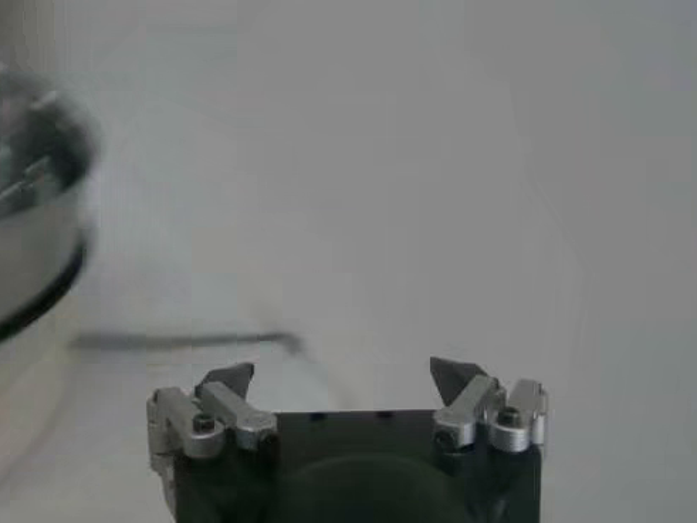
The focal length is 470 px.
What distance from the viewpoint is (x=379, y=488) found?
131 mm

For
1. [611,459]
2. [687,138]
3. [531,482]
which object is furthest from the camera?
[611,459]

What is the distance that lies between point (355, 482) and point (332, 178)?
0.338 meters

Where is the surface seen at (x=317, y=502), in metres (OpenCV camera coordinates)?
(-0.008, 0.065, 0.124)

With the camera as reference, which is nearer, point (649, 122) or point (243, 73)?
point (649, 122)

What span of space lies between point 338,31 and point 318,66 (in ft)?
0.111

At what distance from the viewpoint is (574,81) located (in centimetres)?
33.0

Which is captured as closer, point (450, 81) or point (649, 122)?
point (649, 122)

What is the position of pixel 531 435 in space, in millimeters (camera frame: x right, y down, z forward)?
(61, 58, 156)

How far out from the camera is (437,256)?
0.405 metres

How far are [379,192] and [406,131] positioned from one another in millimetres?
57

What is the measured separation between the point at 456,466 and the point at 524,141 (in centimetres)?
27.5

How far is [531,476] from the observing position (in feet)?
0.462

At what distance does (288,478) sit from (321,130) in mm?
355

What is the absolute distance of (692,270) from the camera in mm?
320

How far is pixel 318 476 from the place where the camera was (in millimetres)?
136

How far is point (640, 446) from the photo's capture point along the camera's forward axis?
0.344 meters

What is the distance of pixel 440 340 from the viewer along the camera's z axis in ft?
1.357

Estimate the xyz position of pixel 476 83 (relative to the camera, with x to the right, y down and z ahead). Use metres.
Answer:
(0.097, -0.135, 0.361)

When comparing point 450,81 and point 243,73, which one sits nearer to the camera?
point 450,81

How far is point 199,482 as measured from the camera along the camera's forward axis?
13.3cm

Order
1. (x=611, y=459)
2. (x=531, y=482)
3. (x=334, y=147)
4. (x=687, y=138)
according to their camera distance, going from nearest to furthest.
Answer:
(x=531, y=482) → (x=687, y=138) → (x=611, y=459) → (x=334, y=147)

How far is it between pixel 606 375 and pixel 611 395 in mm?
15
